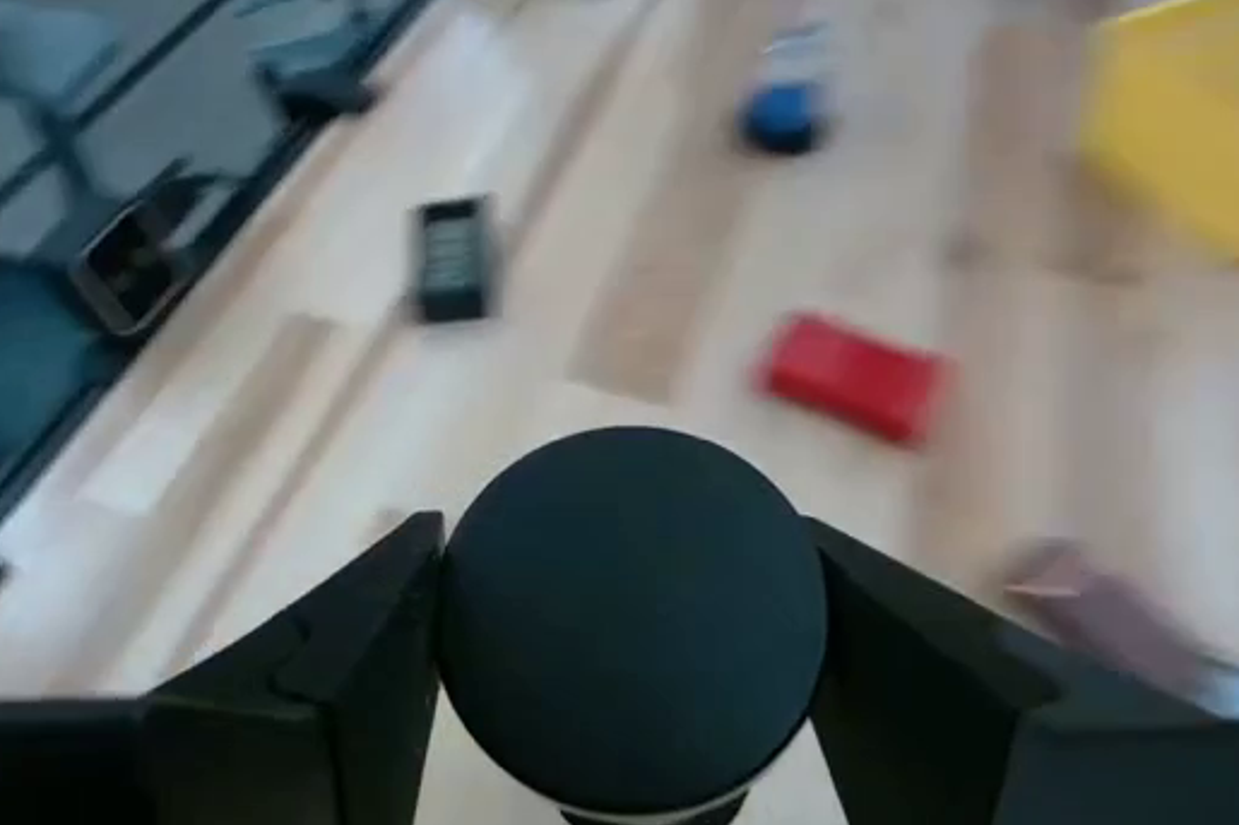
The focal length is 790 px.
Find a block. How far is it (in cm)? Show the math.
Pixel: (838, 371)
Edges: (774, 351), (931, 404)
Apparent span = sqrt((931 - 774)^2 + (404 - 351)^2) = 166 px
Actual span ≈ 5.9 cm
Depth = focal length * actual span / apparent span = 790 * 5.9 / 166 = 28.1 cm
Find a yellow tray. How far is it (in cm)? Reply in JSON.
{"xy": [1196, 133], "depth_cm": 30.6}
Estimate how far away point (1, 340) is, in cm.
56.5
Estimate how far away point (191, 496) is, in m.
0.304
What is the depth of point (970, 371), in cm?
30.6
